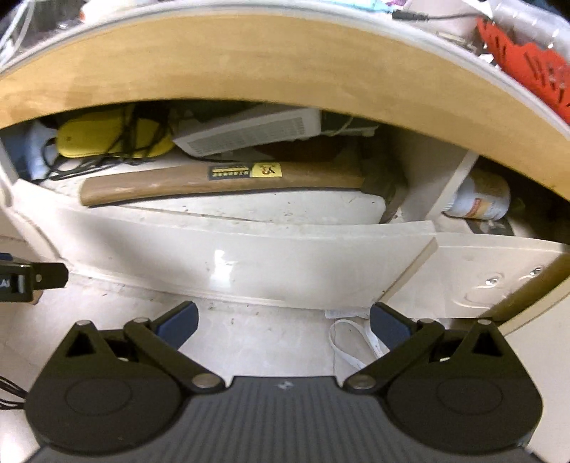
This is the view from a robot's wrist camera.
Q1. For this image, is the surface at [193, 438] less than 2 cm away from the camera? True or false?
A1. False.

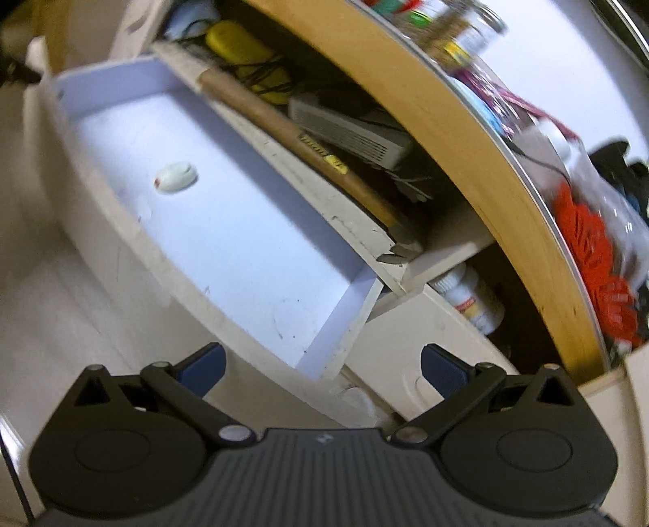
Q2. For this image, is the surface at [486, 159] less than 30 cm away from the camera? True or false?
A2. True.

